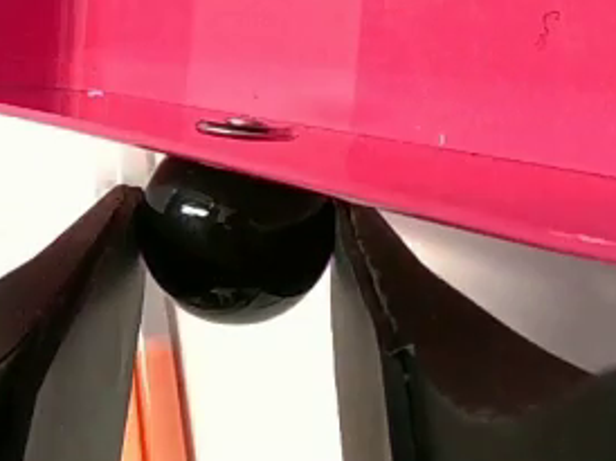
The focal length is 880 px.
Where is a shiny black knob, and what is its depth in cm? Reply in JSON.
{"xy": [234, 243], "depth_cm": 12.7}
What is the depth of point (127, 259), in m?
0.125
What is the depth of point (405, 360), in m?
0.080
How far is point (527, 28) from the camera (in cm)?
12.5
